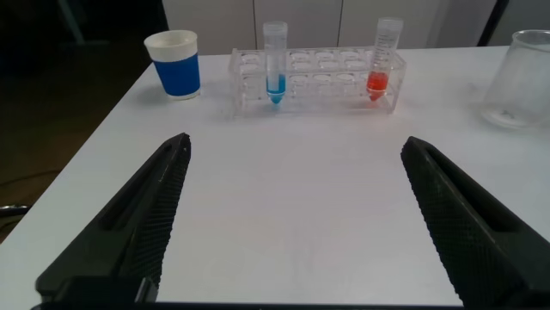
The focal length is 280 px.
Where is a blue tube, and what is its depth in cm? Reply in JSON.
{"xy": [275, 65], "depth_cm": 37.8}
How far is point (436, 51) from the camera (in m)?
0.57
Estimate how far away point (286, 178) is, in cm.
31.6
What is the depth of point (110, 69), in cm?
242.2
